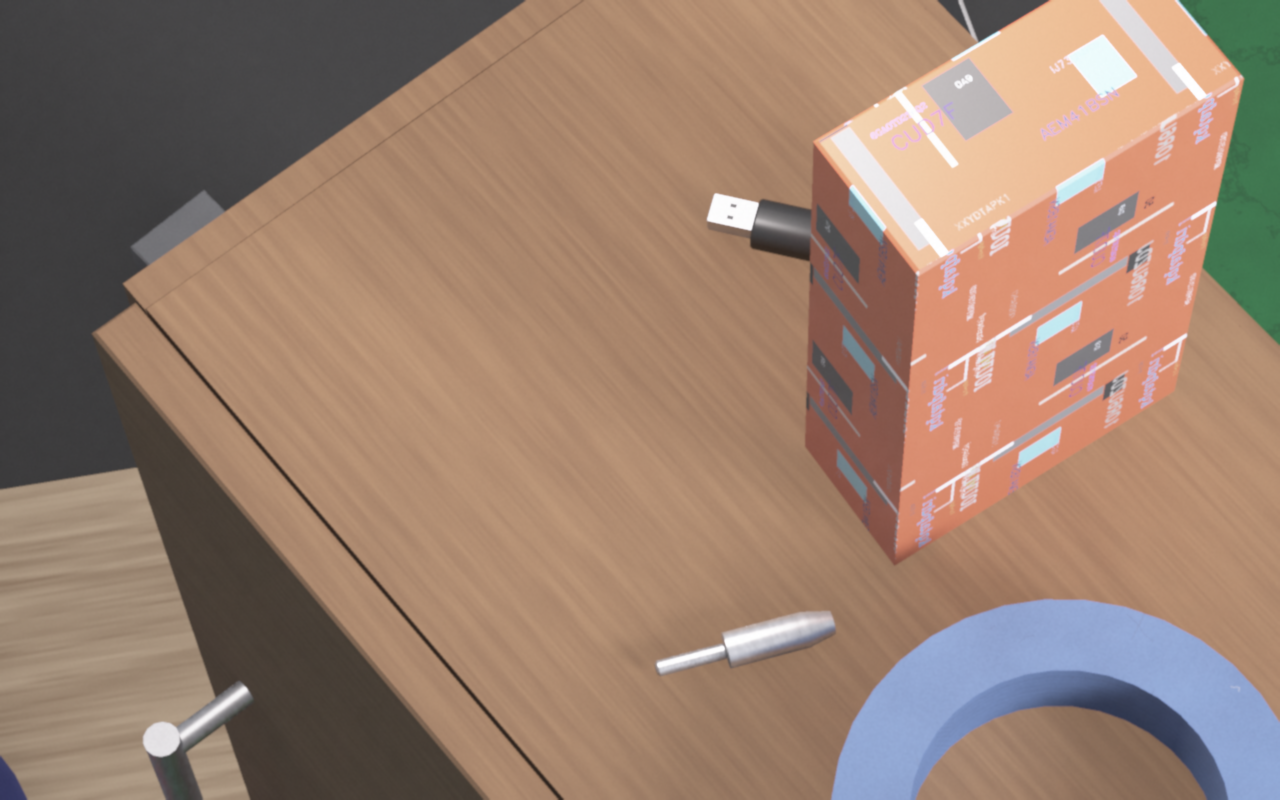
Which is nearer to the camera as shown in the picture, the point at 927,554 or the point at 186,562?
the point at 927,554

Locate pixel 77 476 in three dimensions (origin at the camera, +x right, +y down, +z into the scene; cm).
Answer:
(-22.8, 3.1, 160.2)

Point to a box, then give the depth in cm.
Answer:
[1009, 258], 86.6 cm

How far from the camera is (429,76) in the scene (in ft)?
3.44

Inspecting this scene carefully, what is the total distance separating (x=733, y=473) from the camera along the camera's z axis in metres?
1.00

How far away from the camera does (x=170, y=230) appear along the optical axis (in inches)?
63.87

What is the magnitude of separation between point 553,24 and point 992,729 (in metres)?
0.23

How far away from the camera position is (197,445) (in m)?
1.01

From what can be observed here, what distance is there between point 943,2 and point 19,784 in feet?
1.68

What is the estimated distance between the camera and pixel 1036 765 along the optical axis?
96.3 centimetres

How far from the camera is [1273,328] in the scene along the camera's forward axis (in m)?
2.46

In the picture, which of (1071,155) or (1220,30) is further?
(1220,30)

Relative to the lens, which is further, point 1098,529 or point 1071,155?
point 1098,529

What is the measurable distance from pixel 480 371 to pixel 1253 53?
1.60 meters

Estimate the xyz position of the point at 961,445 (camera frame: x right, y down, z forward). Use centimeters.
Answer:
(7.7, 1.1, 94.4)

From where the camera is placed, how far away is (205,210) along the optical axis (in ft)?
5.33

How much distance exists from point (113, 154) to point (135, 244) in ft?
0.21

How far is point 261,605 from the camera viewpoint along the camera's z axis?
1.06 meters
